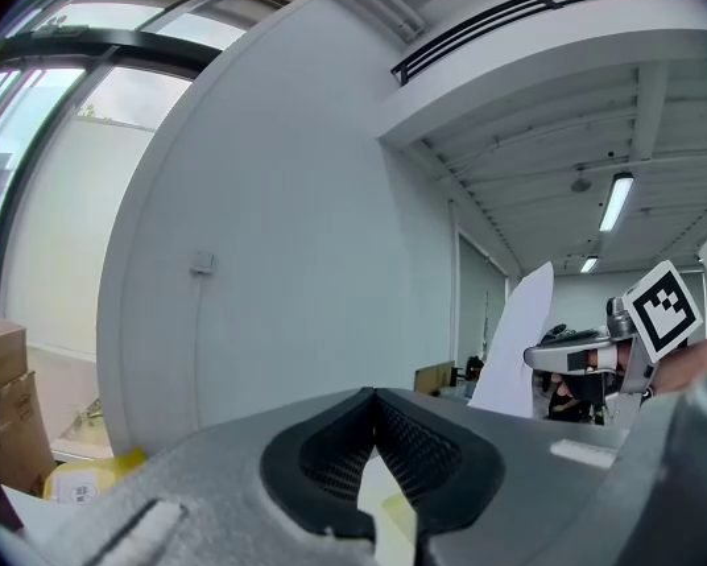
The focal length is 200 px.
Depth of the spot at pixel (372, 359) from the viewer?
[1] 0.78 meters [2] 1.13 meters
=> [2] 1.13 meters
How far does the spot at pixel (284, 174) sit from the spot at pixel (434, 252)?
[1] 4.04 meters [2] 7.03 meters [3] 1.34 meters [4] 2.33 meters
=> [3] 1.34 meters
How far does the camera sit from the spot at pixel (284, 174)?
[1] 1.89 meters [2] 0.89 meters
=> [2] 0.89 meters
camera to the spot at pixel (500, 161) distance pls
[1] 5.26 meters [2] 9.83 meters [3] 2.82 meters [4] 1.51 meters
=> [4] 1.51 meters
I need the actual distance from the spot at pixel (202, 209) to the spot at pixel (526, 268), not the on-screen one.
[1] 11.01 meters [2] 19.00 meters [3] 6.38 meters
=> [3] 6.38 meters
